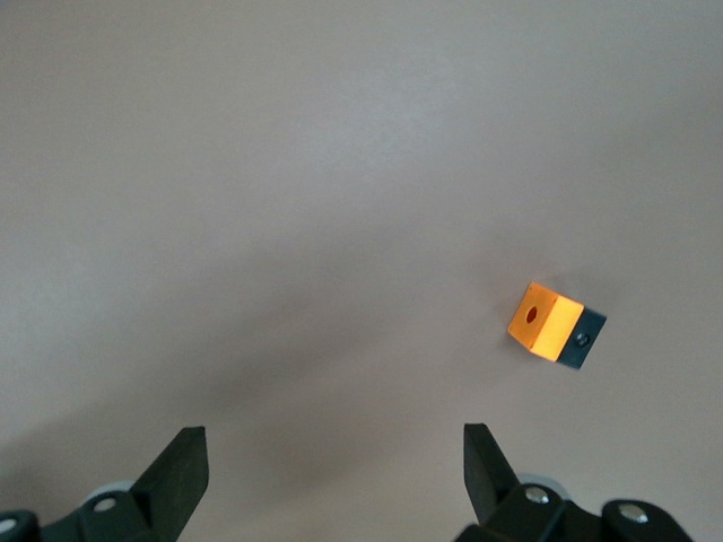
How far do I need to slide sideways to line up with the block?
22 centimetres to the right, roughly.
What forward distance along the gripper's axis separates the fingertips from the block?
Around 31 centimetres forward.
